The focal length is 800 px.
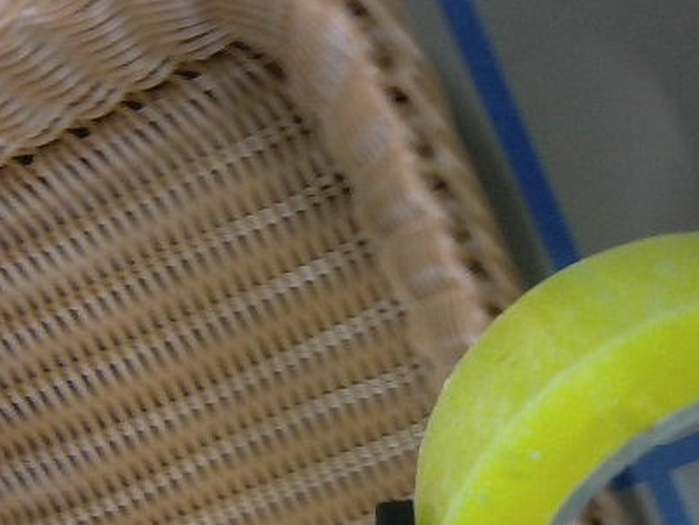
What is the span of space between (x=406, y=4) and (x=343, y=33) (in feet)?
0.208

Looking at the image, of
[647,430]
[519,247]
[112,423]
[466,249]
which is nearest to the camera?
[647,430]

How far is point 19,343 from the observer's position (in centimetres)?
28.7

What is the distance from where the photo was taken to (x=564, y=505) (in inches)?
4.56

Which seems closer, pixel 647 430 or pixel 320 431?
pixel 647 430

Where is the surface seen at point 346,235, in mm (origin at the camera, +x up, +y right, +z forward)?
(9, -1, 272)

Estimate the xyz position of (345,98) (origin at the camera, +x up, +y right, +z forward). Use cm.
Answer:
(4.6, -0.1, 22.6)

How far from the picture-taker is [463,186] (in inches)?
8.24

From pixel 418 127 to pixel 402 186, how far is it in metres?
0.017

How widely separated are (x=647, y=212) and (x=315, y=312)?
4.64 inches

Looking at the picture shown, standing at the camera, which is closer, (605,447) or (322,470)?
(605,447)

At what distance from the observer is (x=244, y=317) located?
279 millimetres

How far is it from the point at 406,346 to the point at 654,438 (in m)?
0.166

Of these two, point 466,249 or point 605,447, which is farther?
point 466,249

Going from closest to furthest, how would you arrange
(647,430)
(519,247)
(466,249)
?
(647,430)
(466,249)
(519,247)

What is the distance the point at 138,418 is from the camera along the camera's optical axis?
0.290 meters

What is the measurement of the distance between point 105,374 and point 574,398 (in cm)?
21.2

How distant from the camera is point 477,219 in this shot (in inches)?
8.30

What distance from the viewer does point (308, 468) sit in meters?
0.288

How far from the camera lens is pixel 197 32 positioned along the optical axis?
0.809 ft

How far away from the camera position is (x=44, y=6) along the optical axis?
210mm

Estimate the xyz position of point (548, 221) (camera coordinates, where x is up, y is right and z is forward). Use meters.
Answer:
(0.014, 0.068, 0.269)

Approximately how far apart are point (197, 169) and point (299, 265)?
0.046 meters
